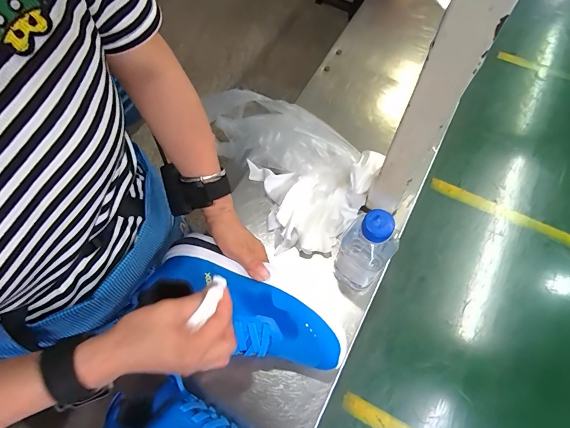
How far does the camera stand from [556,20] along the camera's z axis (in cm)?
73.9

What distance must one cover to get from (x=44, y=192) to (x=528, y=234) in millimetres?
628

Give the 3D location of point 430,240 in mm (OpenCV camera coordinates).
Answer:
(228, 42, 532)

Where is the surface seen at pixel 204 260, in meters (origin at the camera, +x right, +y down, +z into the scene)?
(-0.098, 0.057, 0.415)

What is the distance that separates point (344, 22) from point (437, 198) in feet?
4.601

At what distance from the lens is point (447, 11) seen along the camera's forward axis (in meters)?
0.240

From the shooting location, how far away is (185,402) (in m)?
0.378

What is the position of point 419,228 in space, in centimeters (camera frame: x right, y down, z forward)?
(21.7, 2.3, 54.8)

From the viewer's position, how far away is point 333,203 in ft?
1.705

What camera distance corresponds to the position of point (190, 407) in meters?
0.372

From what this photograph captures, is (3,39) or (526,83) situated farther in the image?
(526,83)

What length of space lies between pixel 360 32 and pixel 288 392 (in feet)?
2.572

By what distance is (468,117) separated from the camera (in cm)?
65.1

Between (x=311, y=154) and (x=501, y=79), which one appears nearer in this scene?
(x=311, y=154)

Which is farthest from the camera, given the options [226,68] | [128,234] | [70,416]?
[226,68]

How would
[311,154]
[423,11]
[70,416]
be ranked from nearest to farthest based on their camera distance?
[311,154], [423,11], [70,416]

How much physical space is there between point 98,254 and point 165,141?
0.476 ft

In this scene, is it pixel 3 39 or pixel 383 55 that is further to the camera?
pixel 383 55

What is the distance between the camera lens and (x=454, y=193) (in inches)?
22.16

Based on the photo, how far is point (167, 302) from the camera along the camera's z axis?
0.313m

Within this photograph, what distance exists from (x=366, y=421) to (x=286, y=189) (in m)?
0.333

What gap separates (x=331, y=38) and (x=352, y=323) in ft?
5.347

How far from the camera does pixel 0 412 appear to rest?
0.823 ft
